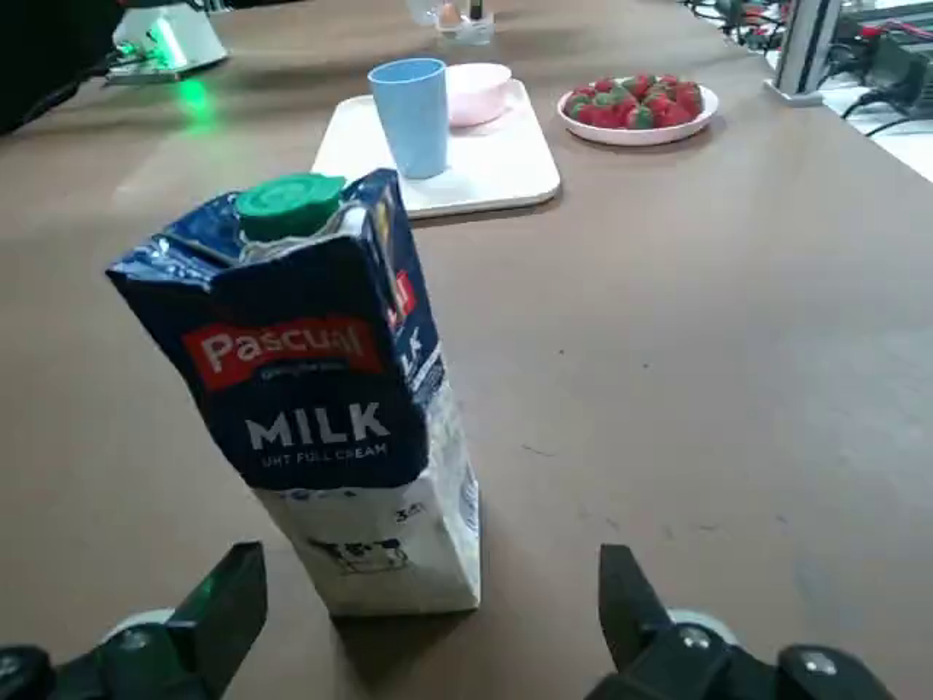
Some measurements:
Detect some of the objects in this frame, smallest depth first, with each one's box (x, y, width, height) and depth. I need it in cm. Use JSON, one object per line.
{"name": "blue milk carton", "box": [106, 171, 374, 444], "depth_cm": 15.9}
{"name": "blue plastic cup", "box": [367, 58, 82, 121], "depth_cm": 54.4}
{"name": "white plate", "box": [557, 86, 162, 60], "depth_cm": 60.5}
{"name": "white tray", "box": [312, 80, 248, 139], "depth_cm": 61.2}
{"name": "red strawberry", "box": [656, 104, 36, 23], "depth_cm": 61.7}
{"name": "red strawberry", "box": [625, 105, 30, 25], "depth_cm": 61.9}
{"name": "red strawberry", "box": [643, 92, 31, 28], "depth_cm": 63.2}
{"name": "red strawberry", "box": [592, 106, 28, 22], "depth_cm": 63.4}
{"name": "red strawberry", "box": [675, 82, 29, 36], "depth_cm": 63.9}
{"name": "red strawberry", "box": [576, 105, 25, 20], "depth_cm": 64.6}
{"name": "red strawberry", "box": [622, 74, 34, 25], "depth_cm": 67.8}
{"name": "pink bowl", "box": [446, 63, 66, 64], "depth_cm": 68.6}
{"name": "clear glass container", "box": [436, 12, 58, 33], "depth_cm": 100.4}

